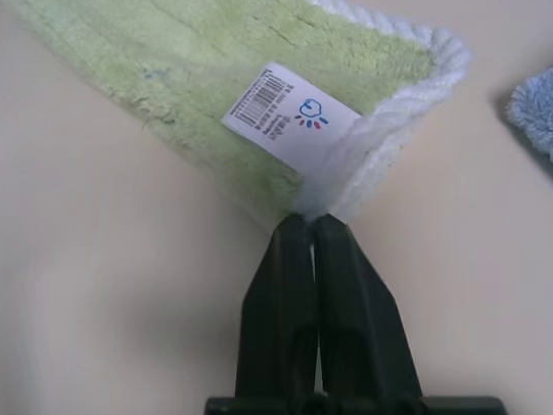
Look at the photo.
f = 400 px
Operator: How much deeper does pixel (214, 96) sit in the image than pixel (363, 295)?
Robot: Around 8.3cm deeper.
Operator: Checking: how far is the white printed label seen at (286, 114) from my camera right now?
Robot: I'd say 14.8cm.
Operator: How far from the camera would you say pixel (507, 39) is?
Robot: About 16.4cm from the camera.
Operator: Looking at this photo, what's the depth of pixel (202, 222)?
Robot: About 15.9cm from the camera.
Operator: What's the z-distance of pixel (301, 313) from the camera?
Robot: 8.5cm from the camera.
